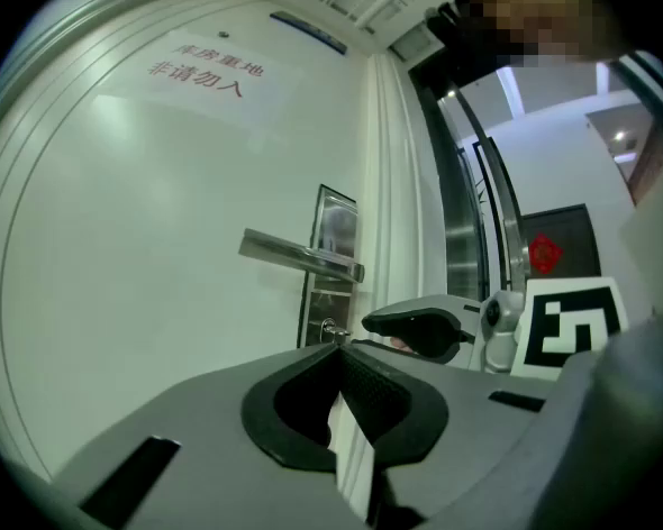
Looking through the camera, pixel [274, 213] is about 20 cm away.
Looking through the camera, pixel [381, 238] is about 26 cm away.
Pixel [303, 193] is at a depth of 22 cm.
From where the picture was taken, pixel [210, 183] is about 16 cm away.
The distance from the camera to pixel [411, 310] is 15 cm.
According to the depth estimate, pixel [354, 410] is 9 cm from the camera.
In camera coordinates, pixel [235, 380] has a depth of 6 cm.
